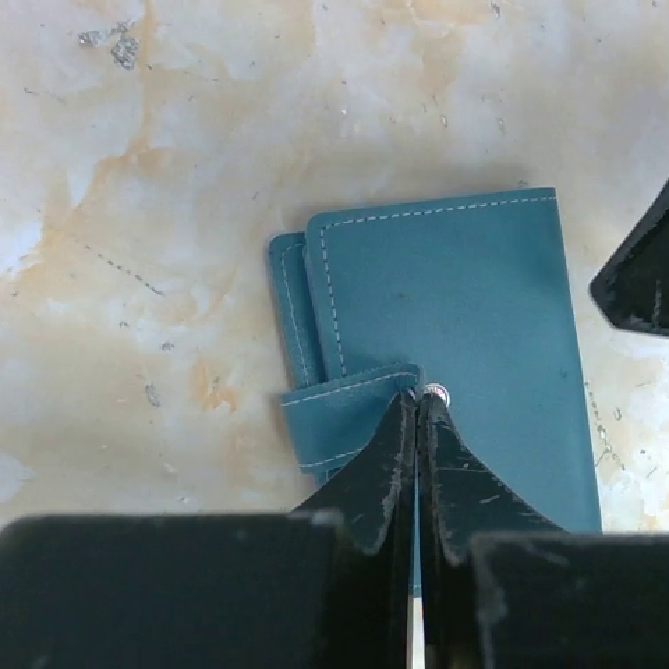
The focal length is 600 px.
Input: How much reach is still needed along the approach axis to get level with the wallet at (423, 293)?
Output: 3.2 cm
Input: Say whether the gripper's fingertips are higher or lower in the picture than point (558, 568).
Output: higher
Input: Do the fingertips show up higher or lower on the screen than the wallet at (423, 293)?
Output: lower
